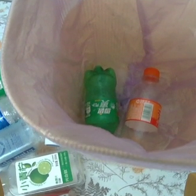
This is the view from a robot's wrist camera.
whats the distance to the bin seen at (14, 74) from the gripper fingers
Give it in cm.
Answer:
11.3
